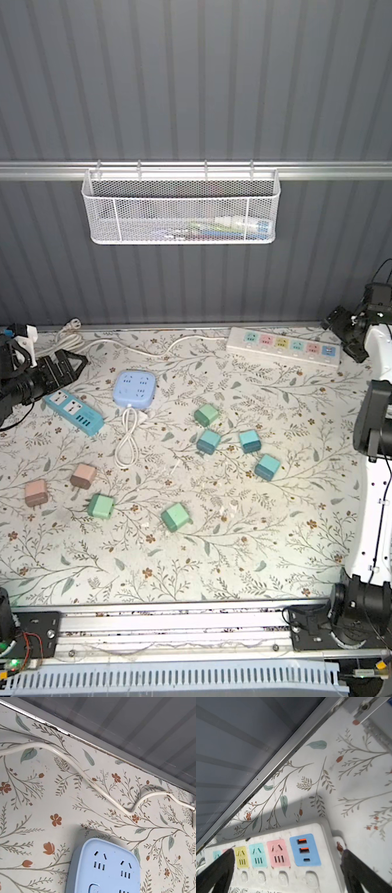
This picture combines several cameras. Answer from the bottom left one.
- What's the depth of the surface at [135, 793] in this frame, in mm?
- It's about 427 millimetres away.
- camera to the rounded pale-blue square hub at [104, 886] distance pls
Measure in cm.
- Estimated at 27.7 centimetres.
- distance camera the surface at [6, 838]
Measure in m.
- That's 0.276 metres.
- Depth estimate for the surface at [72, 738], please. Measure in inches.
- It's about 15.8 inches away.
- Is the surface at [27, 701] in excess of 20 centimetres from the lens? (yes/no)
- Yes.
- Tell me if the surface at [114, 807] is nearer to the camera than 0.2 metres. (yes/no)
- No.
